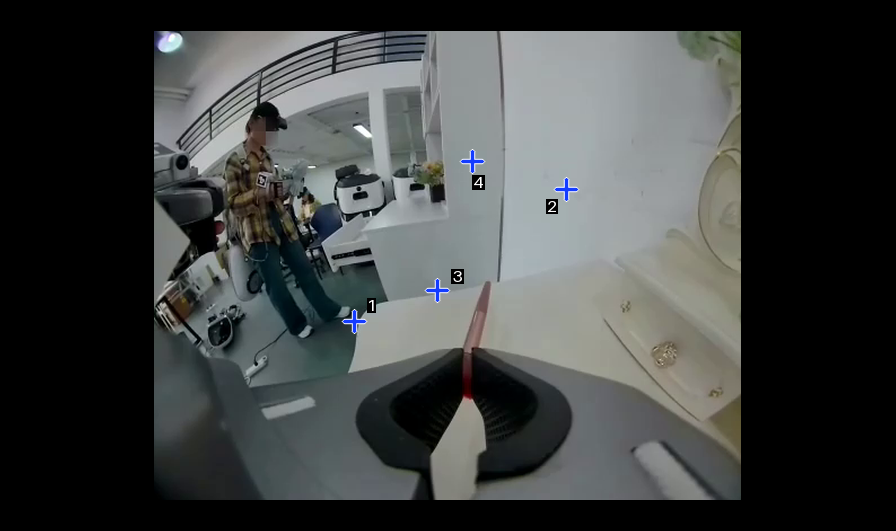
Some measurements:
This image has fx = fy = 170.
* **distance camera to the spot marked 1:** 131.4 centimetres
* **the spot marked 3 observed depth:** 87.9 centimetres
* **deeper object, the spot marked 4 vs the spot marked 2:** The spot marked 4
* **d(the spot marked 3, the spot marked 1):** 90.3 centimetres
